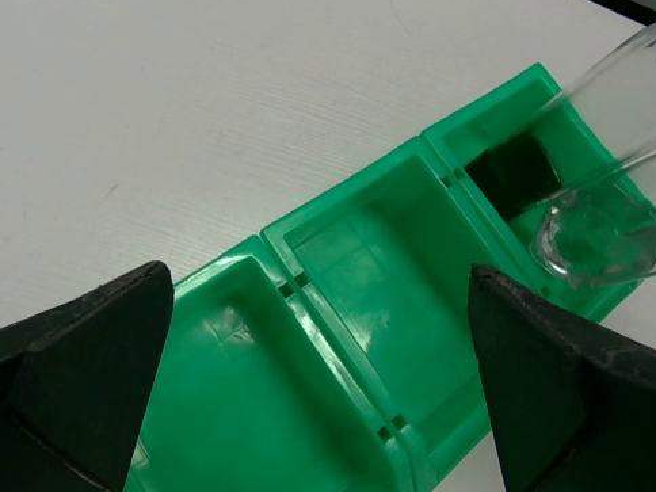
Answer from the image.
### In a straight line, how far is the green tray at (317, 400) from the fingertips?
7.5 inches

